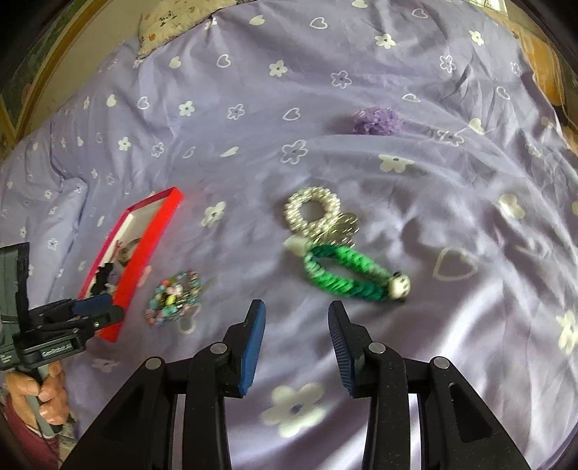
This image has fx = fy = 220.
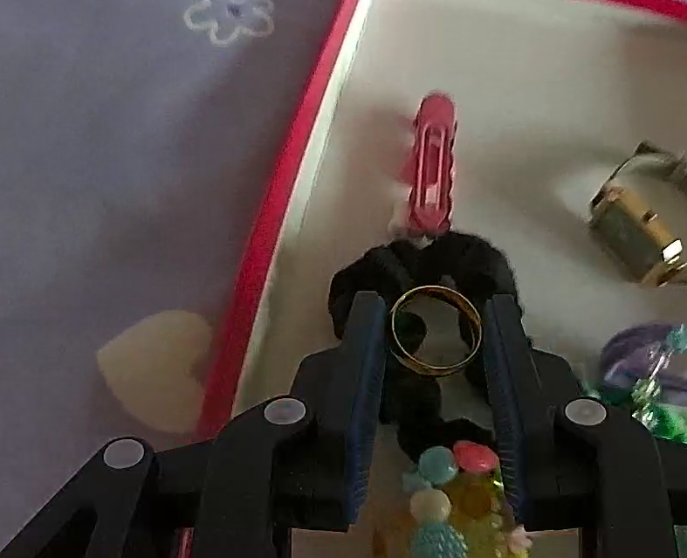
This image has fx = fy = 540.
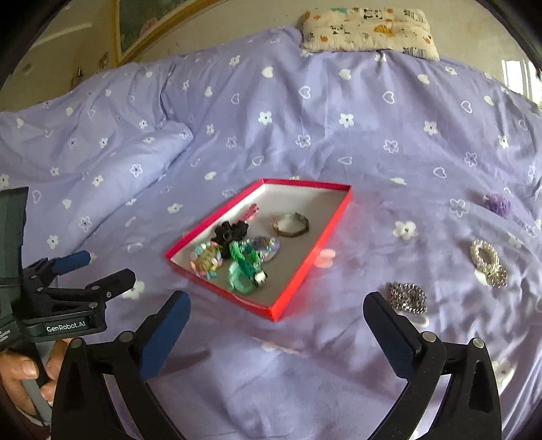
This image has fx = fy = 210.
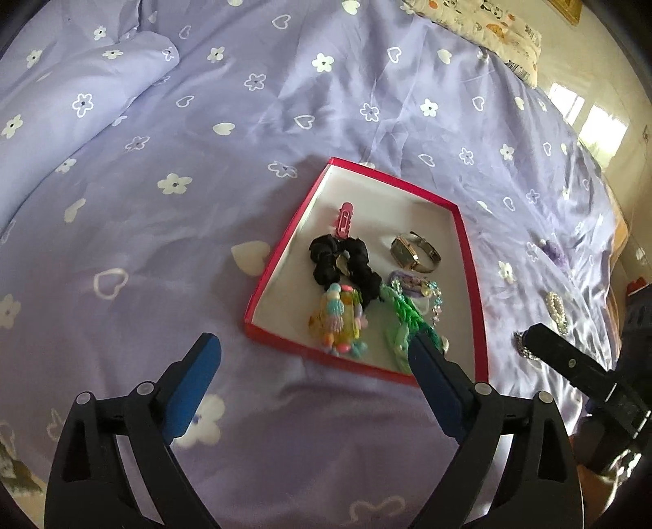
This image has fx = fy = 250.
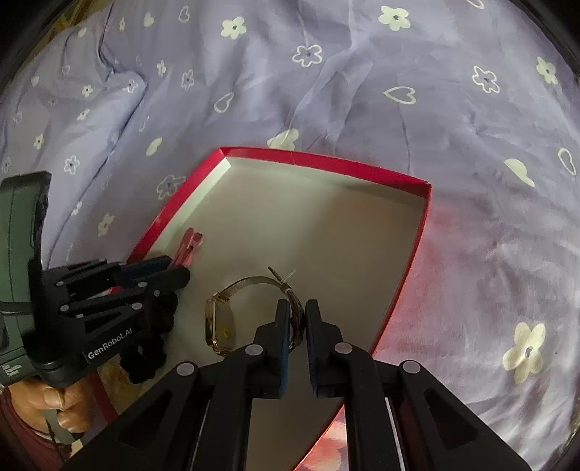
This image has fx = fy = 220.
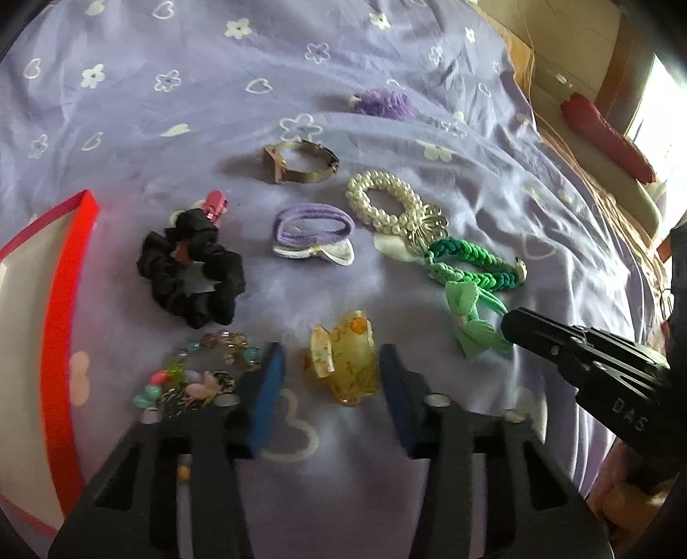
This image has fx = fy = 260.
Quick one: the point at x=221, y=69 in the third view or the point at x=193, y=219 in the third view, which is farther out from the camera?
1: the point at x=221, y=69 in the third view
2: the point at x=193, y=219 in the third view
1
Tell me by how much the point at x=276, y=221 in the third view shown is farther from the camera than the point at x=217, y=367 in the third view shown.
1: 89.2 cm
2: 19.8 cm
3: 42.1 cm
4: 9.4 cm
2
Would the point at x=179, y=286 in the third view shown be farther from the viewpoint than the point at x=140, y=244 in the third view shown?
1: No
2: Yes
1
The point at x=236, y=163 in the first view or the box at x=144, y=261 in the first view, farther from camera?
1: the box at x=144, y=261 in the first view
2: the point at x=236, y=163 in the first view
2
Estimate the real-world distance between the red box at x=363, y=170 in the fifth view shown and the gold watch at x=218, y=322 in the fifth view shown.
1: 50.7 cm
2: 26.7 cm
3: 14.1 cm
3
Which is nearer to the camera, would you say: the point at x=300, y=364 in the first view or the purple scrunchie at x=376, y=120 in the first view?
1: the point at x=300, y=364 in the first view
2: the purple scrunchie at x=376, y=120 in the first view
1
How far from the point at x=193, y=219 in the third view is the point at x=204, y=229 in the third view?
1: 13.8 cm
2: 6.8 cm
2
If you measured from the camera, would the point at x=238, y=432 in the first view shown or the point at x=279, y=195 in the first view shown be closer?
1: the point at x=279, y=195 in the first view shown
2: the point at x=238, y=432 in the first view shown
2
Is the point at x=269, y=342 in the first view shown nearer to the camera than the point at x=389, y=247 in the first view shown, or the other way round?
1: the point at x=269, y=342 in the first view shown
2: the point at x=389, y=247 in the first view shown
1
